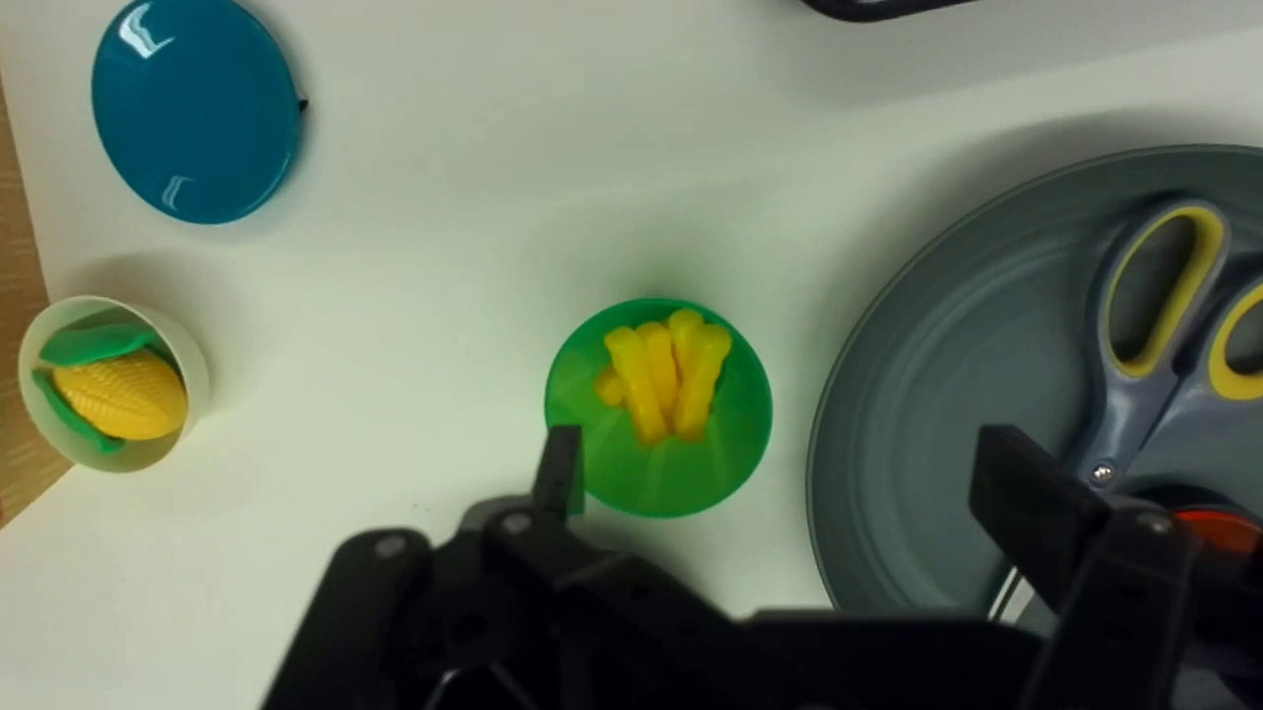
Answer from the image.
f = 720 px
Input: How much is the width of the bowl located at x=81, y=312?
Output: Approximately 80 mm.
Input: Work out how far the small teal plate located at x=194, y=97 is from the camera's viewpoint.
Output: Approximately 313 mm.
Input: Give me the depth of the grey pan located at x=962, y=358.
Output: Approximately 298 mm.
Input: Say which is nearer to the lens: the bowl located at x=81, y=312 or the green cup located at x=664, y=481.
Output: The green cup.
